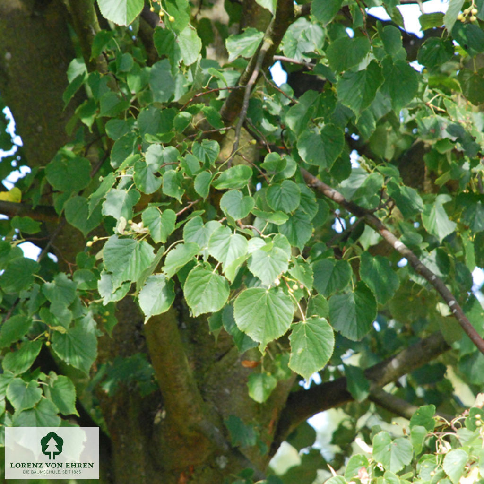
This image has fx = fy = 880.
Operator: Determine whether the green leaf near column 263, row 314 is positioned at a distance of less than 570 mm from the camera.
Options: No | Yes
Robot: No
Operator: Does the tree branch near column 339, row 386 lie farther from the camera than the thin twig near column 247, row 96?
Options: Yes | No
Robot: Yes
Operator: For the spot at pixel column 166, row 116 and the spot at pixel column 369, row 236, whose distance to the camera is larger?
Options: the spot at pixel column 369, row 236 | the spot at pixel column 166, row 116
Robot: the spot at pixel column 369, row 236
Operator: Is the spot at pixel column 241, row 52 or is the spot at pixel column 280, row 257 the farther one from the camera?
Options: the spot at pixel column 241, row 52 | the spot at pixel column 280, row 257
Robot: the spot at pixel column 241, row 52
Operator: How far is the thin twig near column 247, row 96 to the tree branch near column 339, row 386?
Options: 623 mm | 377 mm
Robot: 623 mm
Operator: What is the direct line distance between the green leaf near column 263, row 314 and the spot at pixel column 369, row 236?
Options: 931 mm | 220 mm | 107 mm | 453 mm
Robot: 453 mm
